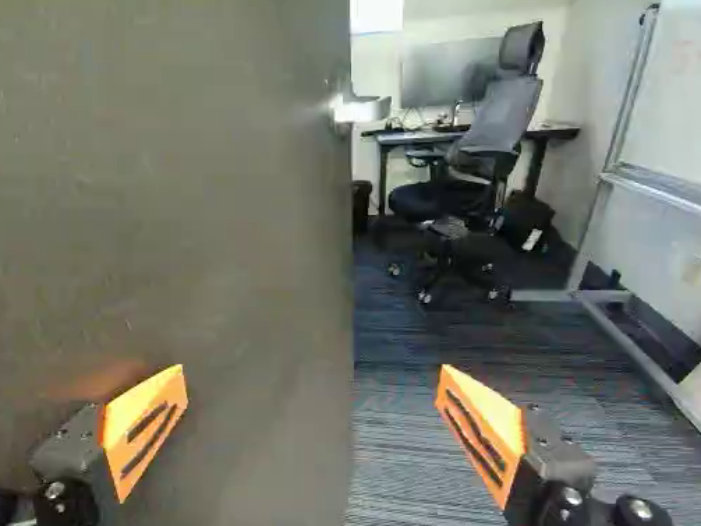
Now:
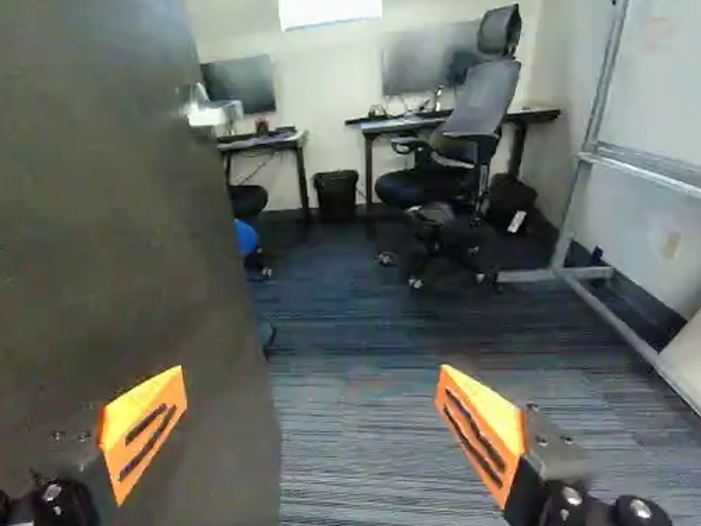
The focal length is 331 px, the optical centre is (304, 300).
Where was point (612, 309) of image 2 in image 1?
[629, 335]
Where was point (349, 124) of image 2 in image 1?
[365, 136]
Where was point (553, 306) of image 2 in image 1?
[568, 328]
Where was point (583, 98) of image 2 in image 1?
[605, 118]
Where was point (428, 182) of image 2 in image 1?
[443, 196]
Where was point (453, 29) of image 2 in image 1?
[474, 45]
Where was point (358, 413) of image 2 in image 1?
[360, 429]
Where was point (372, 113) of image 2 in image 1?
[389, 126]
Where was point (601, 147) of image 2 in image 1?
[623, 168]
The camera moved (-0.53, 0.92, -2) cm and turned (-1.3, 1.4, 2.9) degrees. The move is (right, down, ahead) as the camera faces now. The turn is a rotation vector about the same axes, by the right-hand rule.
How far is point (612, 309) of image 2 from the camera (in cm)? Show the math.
In image 1: (629, 335)
Lens distortion: too large to triangulate
Estimated depth ≈ 149.7 cm
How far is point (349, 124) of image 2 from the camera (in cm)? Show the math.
In image 1: (365, 136)
Lens distortion: small
Corrected for the turn = (365, 136) rotated by (1.3, -1.4, -2.9) degrees = (349, 124)
Parallax in x = 349 - 349 = 0 px, too small to triangulate
Estimated depth ≈ 264.9 cm
